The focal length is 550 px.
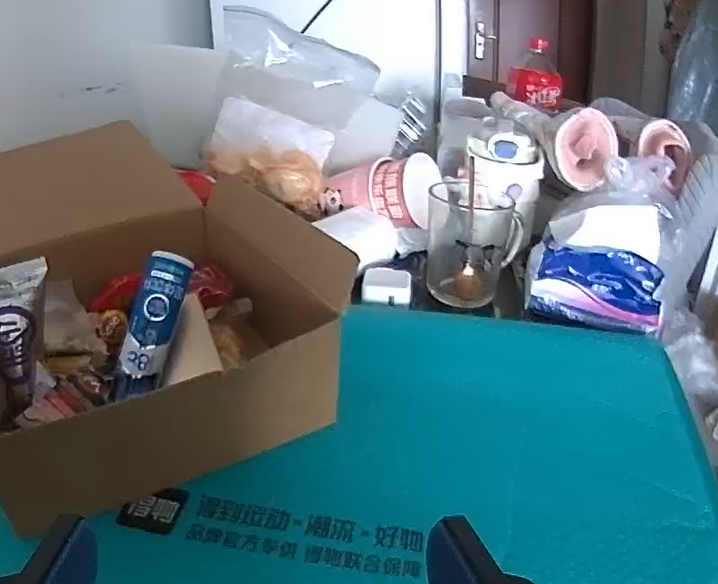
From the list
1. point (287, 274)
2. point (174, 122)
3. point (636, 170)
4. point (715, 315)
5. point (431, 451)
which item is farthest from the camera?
point (715, 315)

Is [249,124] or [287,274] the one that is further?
[249,124]

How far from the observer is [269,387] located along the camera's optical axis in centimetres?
32.3

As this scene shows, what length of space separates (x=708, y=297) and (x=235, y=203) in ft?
6.430

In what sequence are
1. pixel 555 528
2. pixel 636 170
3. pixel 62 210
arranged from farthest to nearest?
pixel 636 170 > pixel 62 210 > pixel 555 528

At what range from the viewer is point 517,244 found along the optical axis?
0.565m

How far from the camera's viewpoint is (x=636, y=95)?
2803mm

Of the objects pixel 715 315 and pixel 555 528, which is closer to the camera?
pixel 555 528

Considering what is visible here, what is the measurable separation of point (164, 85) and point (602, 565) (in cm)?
68.1

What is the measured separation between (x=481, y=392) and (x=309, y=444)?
5.59 inches

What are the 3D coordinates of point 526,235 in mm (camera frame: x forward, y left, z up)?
(646, -204, 72)

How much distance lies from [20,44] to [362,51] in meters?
0.640

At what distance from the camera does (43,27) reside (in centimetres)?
63.7

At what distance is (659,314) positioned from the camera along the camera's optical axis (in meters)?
0.504

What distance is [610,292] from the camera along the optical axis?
52.2 centimetres

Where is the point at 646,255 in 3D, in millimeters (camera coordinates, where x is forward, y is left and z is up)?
(514, -298, 46)

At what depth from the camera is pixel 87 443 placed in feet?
0.857

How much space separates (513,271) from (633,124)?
255 millimetres

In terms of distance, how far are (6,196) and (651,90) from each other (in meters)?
3.149

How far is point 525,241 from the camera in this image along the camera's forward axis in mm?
619

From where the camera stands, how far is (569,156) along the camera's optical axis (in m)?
0.578

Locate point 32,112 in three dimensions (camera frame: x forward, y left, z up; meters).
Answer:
(0.650, 0.441, 0.272)

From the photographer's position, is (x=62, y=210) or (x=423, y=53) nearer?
(x=62, y=210)
